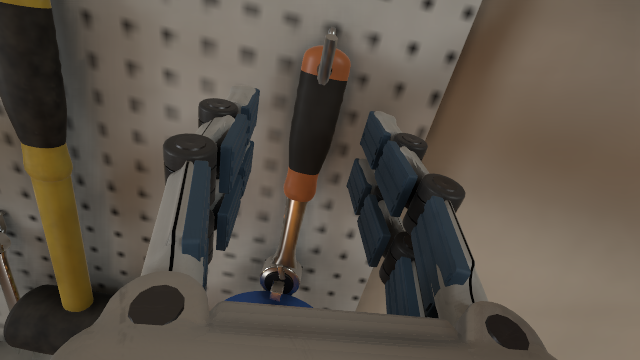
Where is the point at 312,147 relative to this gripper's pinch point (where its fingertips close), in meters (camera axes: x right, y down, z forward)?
(0.001, -0.011, 0.049)

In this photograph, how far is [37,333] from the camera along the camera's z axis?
10.50 inches

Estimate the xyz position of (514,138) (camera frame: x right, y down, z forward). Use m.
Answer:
(0.152, -0.032, 0.241)

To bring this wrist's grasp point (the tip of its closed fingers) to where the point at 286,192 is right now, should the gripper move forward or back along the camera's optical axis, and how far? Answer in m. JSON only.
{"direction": "forward", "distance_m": 0.070}

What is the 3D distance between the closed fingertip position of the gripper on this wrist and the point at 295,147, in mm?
54

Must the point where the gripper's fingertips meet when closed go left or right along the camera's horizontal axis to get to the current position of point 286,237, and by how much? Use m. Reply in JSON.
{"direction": "left", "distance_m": 0.020}

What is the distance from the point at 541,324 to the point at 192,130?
1.351 feet

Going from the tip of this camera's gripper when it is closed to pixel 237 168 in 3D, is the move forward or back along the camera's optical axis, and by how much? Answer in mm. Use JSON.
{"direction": "back", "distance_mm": 37}

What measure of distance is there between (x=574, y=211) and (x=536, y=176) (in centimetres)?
5.5

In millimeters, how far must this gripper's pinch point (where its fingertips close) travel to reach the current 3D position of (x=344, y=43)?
91

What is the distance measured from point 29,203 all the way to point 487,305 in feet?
1.16

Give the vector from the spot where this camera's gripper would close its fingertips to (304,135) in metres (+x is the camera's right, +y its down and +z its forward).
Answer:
(-0.004, -0.018, 0.046)

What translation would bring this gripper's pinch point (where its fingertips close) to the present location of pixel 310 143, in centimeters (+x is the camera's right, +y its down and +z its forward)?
(0.0, -1.4, 4.8)

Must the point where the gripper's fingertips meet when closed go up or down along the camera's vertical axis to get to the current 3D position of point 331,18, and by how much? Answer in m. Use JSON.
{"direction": "up", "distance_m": 0.089}

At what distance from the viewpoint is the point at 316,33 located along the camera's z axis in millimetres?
191

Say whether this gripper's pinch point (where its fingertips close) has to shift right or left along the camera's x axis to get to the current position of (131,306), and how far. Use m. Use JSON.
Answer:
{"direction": "left", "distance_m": 0.023}

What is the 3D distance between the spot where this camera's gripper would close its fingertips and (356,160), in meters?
0.03

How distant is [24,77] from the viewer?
179mm

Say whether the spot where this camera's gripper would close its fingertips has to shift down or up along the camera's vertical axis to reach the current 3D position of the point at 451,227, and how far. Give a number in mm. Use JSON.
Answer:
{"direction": "down", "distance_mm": 23}

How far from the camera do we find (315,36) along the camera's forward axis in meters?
0.19
